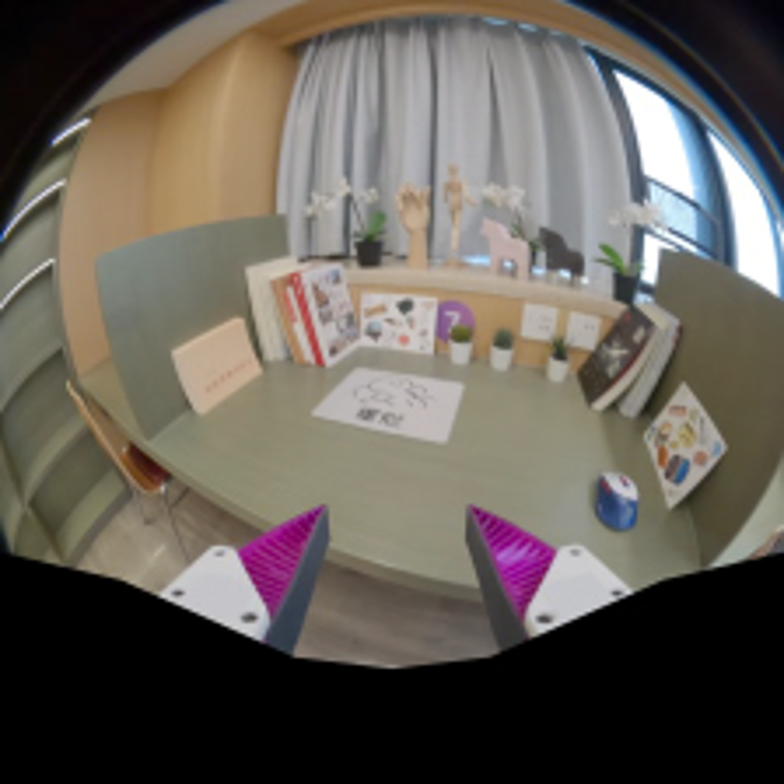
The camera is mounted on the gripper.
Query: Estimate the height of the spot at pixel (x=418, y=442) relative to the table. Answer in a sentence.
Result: It's 0.0 centimeters up.
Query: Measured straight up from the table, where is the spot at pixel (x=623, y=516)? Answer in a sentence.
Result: Its height is 2.2 centimeters.
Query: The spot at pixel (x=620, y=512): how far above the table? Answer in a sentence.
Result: Its height is 2.4 centimeters.
